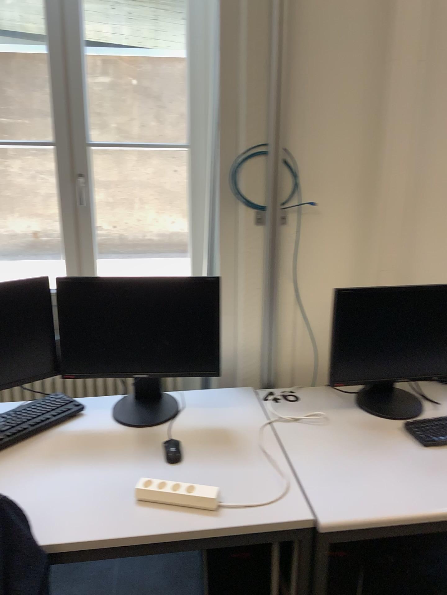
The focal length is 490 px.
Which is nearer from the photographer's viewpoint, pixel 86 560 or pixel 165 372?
pixel 86 560

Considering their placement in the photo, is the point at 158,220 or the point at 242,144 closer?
the point at 242,144

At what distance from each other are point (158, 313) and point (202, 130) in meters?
1.04

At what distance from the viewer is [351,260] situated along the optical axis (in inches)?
81.9

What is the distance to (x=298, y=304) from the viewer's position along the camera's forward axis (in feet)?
6.85

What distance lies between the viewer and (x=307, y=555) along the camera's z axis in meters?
1.32

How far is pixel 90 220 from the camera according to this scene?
2420 millimetres

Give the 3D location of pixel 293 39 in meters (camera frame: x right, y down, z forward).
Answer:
(0.26, -0.93, 1.82)

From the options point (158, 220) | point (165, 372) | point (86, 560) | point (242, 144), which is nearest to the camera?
point (86, 560)

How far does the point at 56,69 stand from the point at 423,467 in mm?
2172

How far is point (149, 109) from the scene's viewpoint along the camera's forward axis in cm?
410

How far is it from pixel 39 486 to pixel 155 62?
3565 millimetres

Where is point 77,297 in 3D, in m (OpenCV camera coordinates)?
(-0.50, 0.02, 1.69)

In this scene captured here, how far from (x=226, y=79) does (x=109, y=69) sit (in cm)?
250

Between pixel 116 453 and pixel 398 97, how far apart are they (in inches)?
64.2

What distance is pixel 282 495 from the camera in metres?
1.37

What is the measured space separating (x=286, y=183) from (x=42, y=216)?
2890 millimetres

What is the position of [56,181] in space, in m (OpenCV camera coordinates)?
(-0.79, -0.52, 2.33)

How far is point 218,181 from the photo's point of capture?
1943 mm

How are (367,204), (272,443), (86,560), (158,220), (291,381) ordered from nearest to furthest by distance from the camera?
(86,560), (272,443), (367,204), (291,381), (158,220)

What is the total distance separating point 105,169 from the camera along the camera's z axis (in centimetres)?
422

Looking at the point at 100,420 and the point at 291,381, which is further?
the point at 291,381

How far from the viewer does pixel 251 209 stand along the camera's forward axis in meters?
1.95
